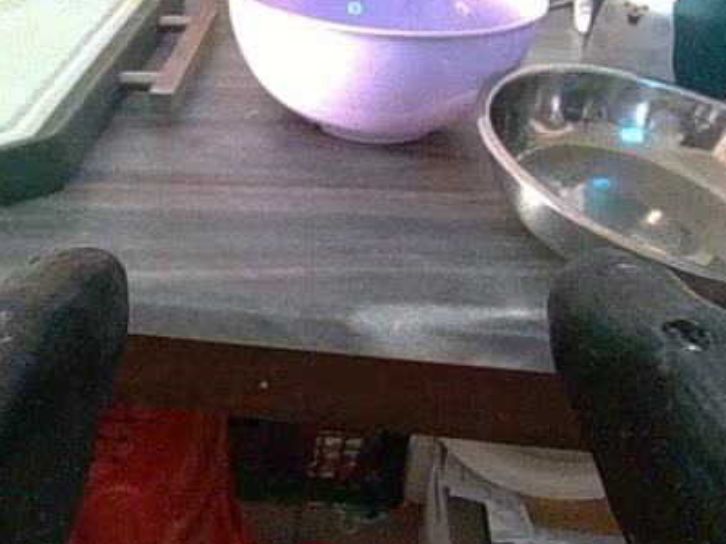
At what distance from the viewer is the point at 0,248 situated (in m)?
0.242

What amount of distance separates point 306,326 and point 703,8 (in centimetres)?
23.7

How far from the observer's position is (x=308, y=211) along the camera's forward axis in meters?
0.280

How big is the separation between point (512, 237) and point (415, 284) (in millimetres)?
51

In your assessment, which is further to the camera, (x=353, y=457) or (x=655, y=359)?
(x=353, y=457)

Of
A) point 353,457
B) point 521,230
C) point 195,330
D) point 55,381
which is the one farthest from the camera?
point 353,457

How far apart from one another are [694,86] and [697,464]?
33.0 centimetres

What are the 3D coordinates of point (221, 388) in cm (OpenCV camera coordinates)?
(-5.0, 4.1, 25.5)

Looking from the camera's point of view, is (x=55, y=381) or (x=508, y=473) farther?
(x=508, y=473)

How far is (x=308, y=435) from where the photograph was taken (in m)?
0.918

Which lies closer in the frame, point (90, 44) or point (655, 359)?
point (655, 359)

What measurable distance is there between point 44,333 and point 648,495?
6.4cm

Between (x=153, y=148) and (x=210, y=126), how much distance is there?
3.3cm

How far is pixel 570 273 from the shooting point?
10.0 centimetres

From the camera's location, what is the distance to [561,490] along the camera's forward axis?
72.6 cm

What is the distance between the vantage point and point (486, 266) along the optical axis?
263mm

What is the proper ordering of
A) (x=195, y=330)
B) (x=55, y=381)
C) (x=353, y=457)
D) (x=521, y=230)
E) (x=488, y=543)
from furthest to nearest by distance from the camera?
1. (x=353, y=457)
2. (x=488, y=543)
3. (x=521, y=230)
4. (x=195, y=330)
5. (x=55, y=381)

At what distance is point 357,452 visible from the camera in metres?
0.926

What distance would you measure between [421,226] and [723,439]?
8.48 inches

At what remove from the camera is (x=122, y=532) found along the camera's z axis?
0.472 meters

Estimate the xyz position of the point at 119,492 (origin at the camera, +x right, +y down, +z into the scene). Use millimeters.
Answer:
(-158, 143, 468)

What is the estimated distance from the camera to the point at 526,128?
1.024ft

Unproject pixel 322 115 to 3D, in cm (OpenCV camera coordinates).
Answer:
(-1.7, -6.6, 30.4)
